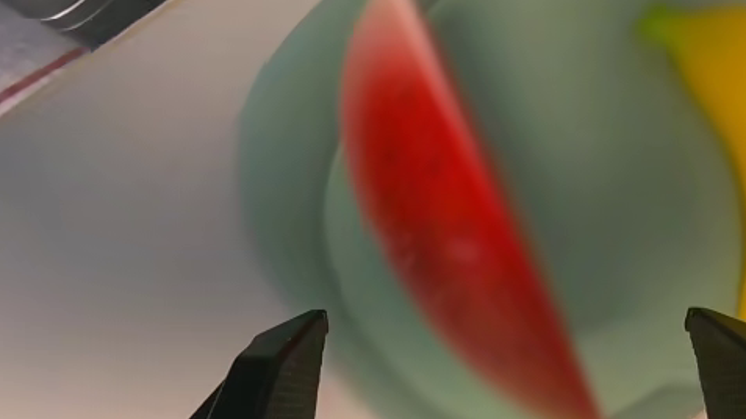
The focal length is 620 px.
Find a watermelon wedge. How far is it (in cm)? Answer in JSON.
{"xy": [401, 161], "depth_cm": 18.9}
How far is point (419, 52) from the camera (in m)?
0.182
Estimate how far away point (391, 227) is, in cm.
19.6
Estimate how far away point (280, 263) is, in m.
0.193
